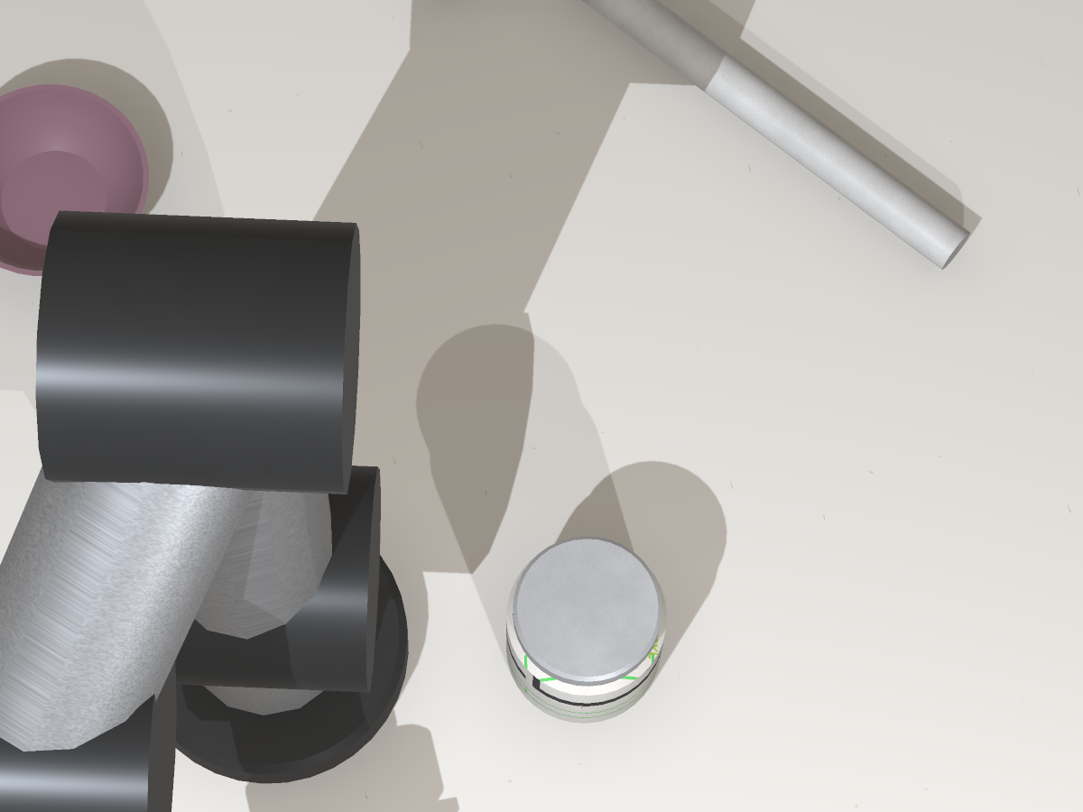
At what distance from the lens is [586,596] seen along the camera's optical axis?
5.654 feet

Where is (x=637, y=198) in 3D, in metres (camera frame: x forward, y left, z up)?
(1.885, -0.052, 0.112)

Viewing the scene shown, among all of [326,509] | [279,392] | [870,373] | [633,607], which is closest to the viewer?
[279,392]

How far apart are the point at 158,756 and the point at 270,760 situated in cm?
28.5

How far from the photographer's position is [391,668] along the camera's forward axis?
1.774 metres

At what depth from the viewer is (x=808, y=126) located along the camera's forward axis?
187.1 centimetres

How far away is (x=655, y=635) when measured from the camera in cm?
172.0

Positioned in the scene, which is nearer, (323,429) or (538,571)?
(323,429)

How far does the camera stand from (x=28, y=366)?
185.4 centimetres

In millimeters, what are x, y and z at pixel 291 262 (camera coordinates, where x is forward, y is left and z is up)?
(1347, 97, 56)

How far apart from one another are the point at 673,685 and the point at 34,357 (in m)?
0.382

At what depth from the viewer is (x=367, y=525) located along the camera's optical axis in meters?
1.608

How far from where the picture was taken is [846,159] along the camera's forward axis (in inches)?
73.45

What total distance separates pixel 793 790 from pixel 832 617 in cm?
9.4

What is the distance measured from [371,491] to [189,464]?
273mm

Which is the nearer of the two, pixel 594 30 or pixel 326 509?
pixel 326 509

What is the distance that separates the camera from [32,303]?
6.115 ft
